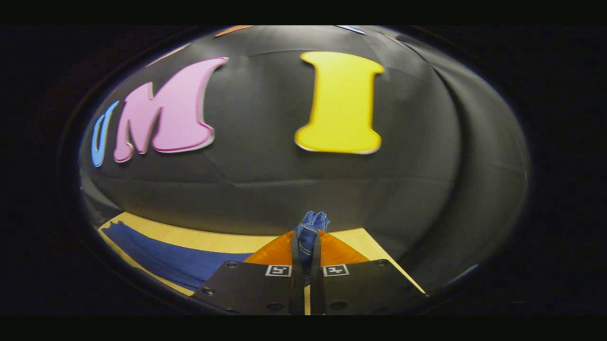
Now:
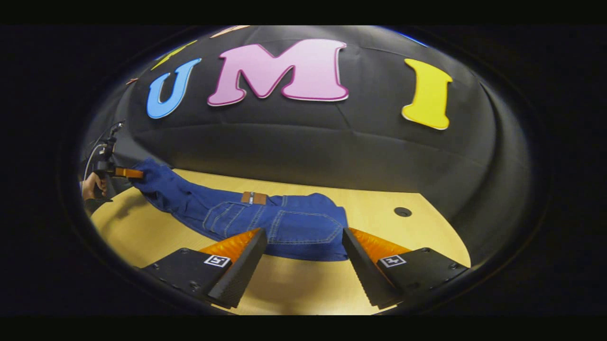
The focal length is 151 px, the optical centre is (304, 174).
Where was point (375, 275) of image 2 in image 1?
on the gripper
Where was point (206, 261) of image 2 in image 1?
on the gripper
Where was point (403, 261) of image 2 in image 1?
on the gripper
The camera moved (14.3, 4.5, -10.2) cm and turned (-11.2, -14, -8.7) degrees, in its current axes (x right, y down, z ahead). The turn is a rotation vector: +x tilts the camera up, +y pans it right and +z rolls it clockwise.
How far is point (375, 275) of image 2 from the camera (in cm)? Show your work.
Match in image 1: it moves with the camera, so can't triangulate
Depth by eye ≈ 6.4 cm
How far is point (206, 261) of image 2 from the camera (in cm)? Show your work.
Match in image 1: it moves with the camera, so can't triangulate
Depth by eye ≈ 6.4 cm
